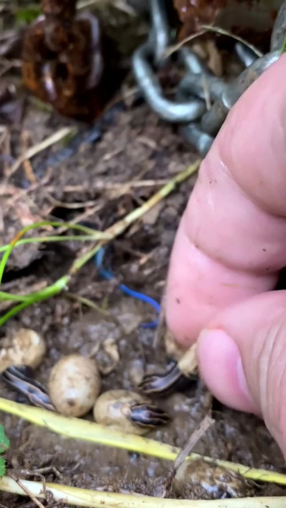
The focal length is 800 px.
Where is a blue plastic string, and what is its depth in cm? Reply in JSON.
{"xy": [126, 288], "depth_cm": 14.6}
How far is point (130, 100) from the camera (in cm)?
16.4
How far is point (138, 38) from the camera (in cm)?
17.0
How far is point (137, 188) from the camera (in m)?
0.152
